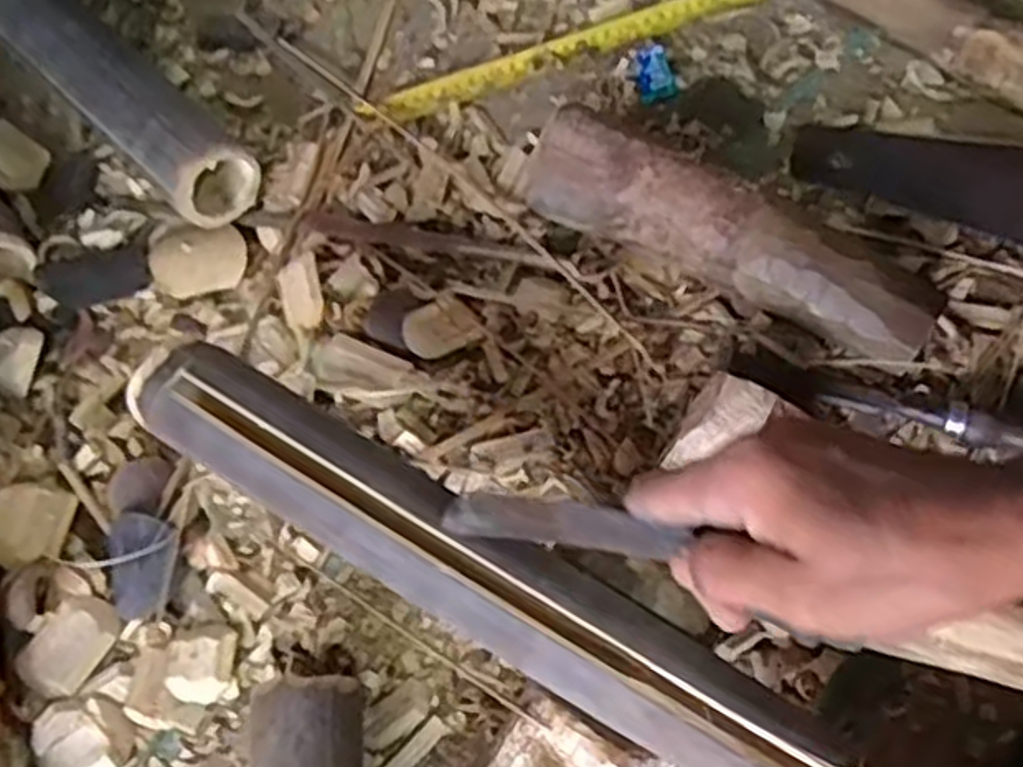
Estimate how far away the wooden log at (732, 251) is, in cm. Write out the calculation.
Edge pixels: (533, 149), (933, 331)
True size ≈ 26.1 cm
Apparent size = √((933 - 533)² + (331 - 149)²) = 439 px
Focal length ≈ 1010 px
Depth = focal length × true size / apparent size = 1010 × 26.1 / 439 = 60.0 cm
